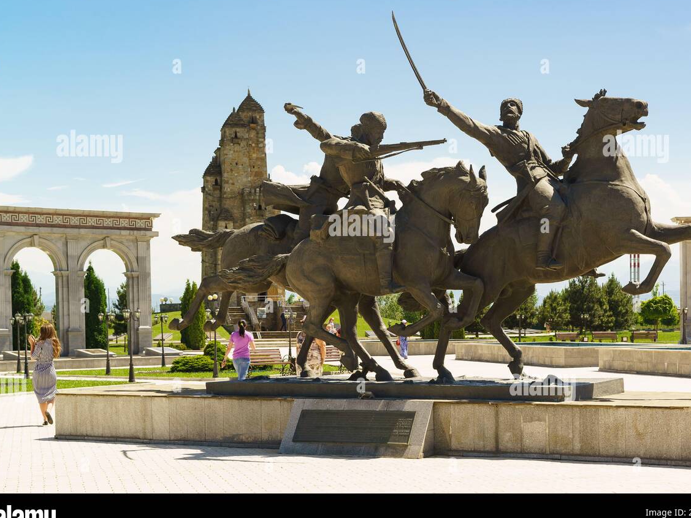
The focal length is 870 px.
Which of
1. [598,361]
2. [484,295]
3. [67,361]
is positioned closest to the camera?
[484,295]

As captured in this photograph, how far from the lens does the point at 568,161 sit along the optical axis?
39.1 ft

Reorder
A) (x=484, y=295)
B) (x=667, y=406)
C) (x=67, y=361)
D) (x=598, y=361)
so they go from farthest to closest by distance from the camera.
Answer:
(x=67, y=361) → (x=598, y=361) → (x=484, y=295) → (x=667, y=406)

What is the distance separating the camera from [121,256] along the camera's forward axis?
147 feet

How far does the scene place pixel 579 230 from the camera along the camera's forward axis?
1098 centimetres

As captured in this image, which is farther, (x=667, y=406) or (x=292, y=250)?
(x=292, y=250)

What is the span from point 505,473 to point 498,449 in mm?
1304

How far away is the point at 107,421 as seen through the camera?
13158 mm

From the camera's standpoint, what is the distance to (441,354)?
11.8m

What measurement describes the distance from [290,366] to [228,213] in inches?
2015

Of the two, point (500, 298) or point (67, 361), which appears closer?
point (500, 298)

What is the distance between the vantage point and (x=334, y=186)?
12.7 m

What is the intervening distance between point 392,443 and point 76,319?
35520 millimetres

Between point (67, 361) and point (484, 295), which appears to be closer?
point (484, 295)

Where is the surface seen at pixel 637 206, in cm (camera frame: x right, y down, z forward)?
(360, -65, 1071)

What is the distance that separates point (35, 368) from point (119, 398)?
2.60 meters

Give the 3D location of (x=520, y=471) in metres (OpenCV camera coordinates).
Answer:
(1.90, 2.31, 9.48)

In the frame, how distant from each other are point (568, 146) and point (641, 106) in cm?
112

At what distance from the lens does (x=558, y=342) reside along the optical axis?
38.8 m

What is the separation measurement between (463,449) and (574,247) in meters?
2.91

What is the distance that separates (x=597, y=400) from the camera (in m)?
10.8

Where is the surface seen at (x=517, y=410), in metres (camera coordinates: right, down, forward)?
(2.08, 1.83, 10.53)

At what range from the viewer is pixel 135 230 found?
147ft
